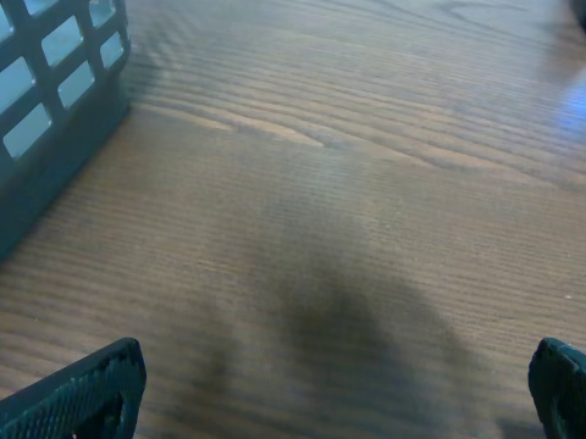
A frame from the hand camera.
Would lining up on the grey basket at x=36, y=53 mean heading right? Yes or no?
No
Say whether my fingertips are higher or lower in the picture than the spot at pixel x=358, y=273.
Lower
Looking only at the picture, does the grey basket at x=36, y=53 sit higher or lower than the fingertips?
Higher
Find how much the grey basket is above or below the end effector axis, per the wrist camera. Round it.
Up 0.06 metres
